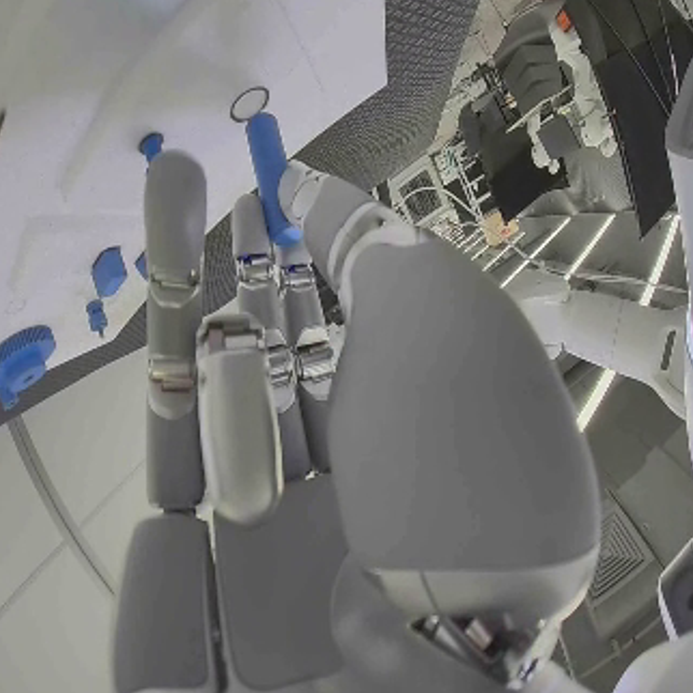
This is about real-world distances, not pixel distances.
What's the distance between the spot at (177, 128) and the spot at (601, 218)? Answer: 3.885 m
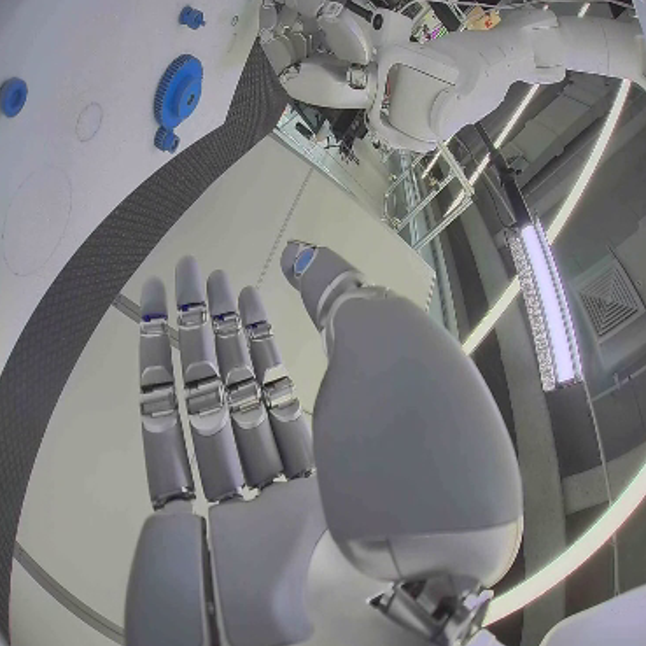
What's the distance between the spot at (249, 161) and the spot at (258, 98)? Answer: 0.698 m
